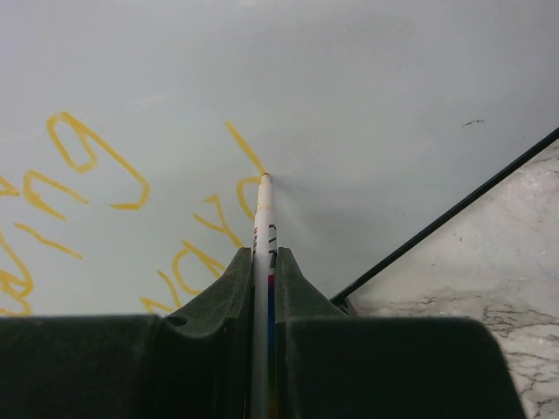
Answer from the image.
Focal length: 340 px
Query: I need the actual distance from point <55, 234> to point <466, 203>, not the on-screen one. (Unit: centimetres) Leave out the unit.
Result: 24.5
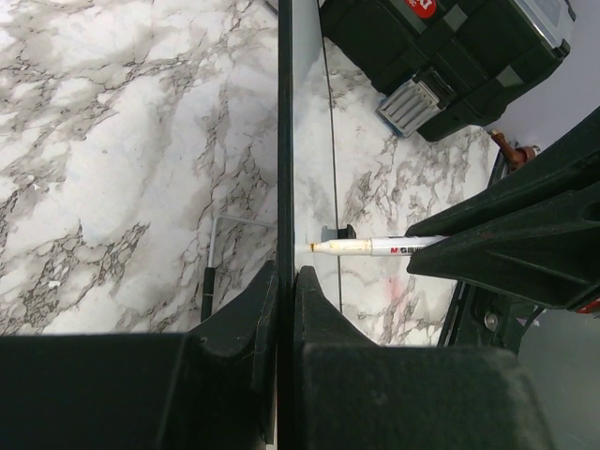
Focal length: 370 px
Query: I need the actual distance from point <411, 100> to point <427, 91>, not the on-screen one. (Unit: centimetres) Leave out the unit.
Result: 2.6
